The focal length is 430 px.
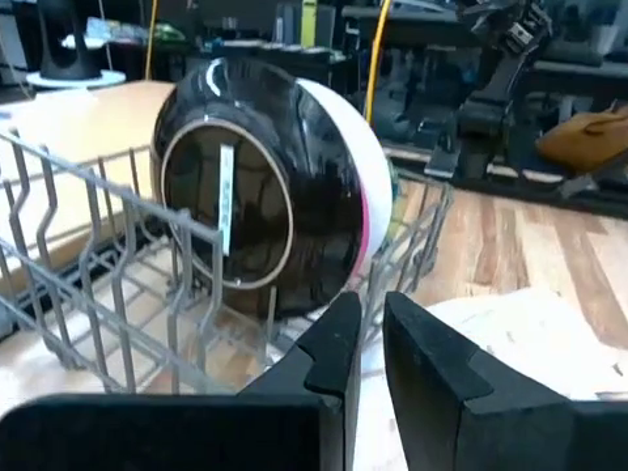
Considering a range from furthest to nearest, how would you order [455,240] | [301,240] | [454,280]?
1. [455,240]
2. [454,280]
3. [301,240]

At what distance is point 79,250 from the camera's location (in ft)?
1.678

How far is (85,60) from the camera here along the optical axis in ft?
7.271

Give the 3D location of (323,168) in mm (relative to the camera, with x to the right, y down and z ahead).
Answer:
(7, -48, 305)

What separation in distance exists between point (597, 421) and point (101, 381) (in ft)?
1.212

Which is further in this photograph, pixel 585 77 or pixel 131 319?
pixel 585 77

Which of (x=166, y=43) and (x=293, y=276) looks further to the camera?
(x=166, y=43)

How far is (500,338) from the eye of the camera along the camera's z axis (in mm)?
389

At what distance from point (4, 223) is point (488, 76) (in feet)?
2.498

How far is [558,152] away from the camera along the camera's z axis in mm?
1708

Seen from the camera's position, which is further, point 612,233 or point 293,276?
point 612,233

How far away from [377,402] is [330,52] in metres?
2.426

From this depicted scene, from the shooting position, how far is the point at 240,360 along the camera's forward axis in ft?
1.196

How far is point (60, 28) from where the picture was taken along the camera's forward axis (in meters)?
2.110

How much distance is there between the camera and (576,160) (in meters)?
1.627

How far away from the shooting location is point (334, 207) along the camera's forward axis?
0.311 meters

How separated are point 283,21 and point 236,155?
2835 mm

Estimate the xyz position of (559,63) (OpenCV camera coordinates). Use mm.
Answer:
(599, -420, 1015)

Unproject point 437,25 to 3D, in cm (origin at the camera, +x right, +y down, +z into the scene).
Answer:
(30.5, -51.8, 103.7)

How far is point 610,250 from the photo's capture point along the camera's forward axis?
0.605 m

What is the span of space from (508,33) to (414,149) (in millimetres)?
428

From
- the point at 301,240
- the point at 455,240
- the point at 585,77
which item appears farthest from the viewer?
the point at 585,77

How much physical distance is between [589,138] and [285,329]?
170.1cm
